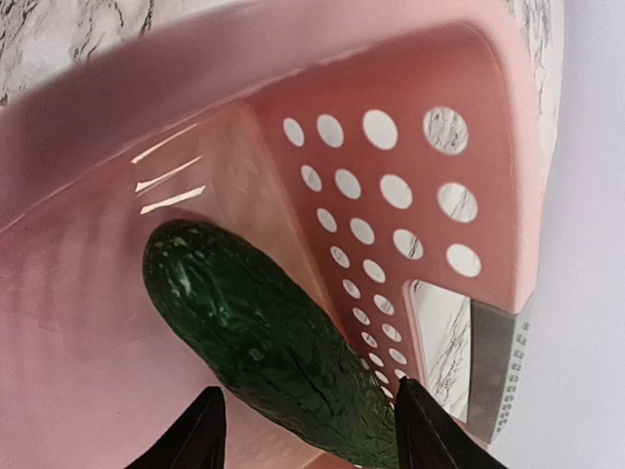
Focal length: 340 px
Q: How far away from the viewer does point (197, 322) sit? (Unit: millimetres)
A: 76 millimetres
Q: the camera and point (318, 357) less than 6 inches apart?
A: yes
